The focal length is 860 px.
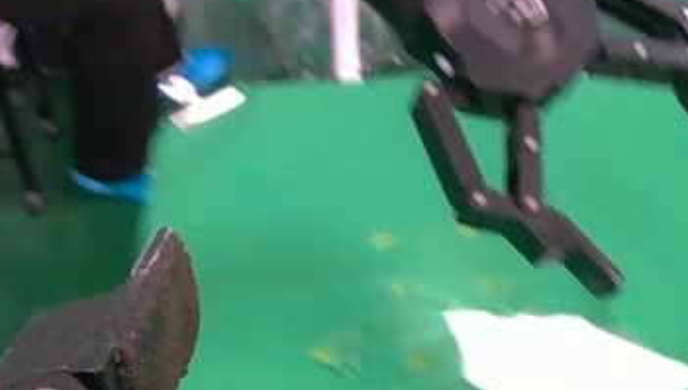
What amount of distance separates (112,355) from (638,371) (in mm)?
495

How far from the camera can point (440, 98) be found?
332 millimetres

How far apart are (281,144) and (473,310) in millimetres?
253

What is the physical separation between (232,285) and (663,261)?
0.319 metres

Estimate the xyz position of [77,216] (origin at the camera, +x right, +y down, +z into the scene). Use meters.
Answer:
(-0.526, 0.043, 1.747)

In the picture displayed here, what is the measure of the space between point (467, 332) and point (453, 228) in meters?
0.106

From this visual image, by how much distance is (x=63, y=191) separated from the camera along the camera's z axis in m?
1.809

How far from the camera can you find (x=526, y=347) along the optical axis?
0.565m

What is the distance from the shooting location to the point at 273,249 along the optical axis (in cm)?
65.6

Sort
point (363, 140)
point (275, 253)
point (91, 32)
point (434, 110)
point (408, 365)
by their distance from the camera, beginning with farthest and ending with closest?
point (91, 32)
point (363, 140)
point (275, 253)
point (408, 365)
point (434, 110)

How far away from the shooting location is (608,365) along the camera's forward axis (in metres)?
0.549

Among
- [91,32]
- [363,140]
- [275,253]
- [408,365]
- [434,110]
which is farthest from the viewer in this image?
[91,32]

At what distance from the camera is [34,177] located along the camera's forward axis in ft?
5.720

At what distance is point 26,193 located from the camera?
5.737 ft

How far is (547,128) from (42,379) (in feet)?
2.269

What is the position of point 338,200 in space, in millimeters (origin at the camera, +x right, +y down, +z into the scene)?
(-3, 5, 695)

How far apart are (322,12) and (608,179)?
1.770 meters

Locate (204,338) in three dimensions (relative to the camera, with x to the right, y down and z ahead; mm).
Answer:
(-94, 98, 593)

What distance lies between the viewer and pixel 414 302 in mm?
603

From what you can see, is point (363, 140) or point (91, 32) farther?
point (91, 32)

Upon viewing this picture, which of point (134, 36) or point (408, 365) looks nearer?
point (408, 365)

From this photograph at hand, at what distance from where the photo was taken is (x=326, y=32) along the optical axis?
90.01 inches

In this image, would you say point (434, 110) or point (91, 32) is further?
point (91, 32)
